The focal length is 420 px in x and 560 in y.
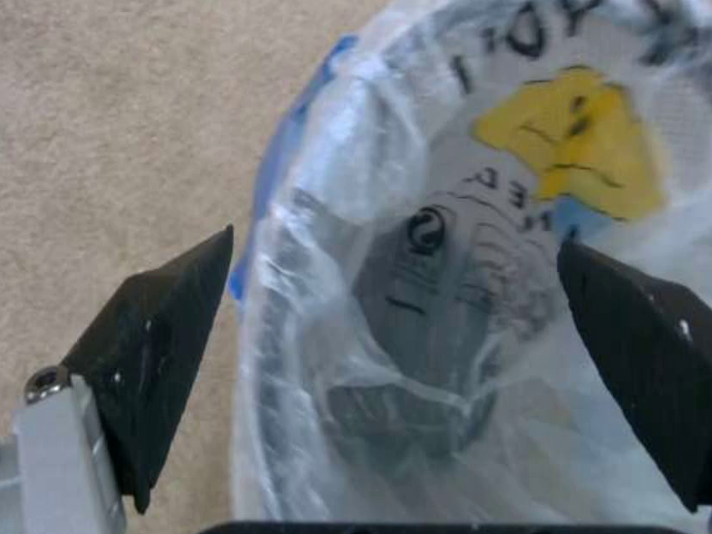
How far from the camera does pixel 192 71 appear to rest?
417mm

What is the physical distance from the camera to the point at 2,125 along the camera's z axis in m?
0.390

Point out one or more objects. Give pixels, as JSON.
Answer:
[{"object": "crinkly whitish bag", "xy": [364, 140]}]

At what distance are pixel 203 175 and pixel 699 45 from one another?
0.379 meters

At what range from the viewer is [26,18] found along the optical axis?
15.82 inches

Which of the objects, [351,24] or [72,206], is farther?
[351,24]

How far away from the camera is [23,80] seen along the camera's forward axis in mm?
397

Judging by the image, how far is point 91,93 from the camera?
402mm

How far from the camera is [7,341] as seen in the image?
364 mm

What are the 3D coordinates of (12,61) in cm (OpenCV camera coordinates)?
(-32.8, -14.8, 39.8)

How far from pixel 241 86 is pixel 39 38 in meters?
0.193

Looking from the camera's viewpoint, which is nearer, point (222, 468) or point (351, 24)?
point (222, 468)

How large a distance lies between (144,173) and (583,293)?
1.303 ft

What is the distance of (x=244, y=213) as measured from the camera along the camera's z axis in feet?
1.347

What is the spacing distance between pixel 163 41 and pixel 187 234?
0.495 ft

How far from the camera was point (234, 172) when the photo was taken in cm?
41.4

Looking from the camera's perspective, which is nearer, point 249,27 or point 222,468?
point 222,468

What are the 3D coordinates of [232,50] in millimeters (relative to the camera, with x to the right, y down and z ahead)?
(-126, -167, 425)
